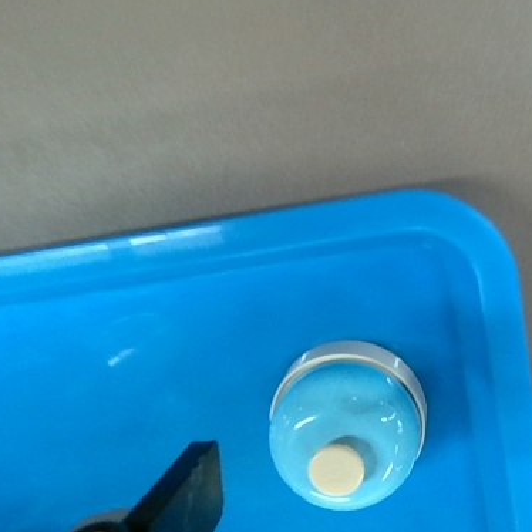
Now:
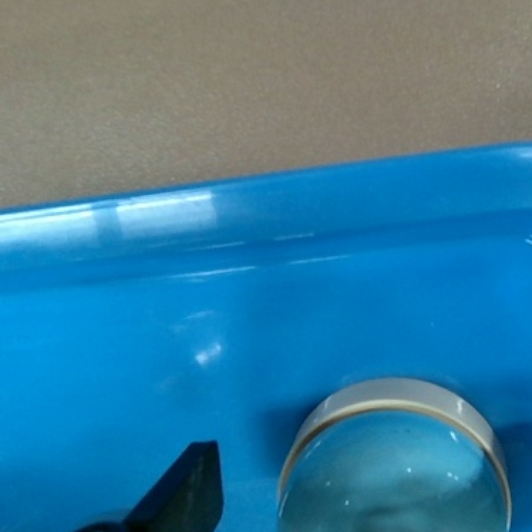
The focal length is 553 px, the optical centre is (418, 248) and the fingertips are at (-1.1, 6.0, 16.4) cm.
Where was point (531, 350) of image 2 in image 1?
[429, 317]
